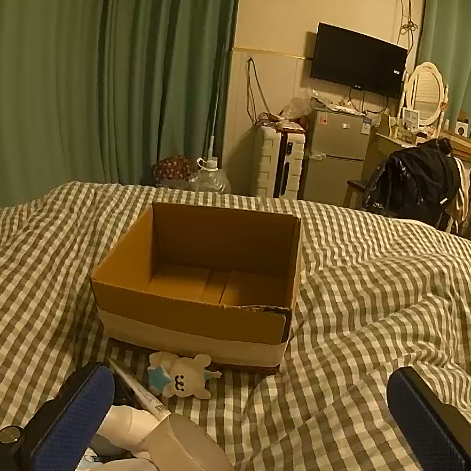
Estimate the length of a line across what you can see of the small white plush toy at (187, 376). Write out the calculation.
Physical span ≈ 7.0 cm
Edges: (148, 373), (213, 378)
Apparent span = √((213 − 148)² + (378 − 373)²) = 65 px
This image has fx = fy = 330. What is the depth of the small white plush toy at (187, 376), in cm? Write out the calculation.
Depth = focal length × physical span / apparent span = 330 × 7.0 / 65 = 35.5 cm
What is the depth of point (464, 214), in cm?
147.9
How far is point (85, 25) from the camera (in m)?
1.399
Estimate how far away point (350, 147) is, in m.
1.987
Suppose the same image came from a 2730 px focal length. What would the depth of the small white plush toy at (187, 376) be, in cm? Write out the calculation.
Depth = focal length × physical span / apparent span = 2730 × 7.0 / 65 = 294.0 cm
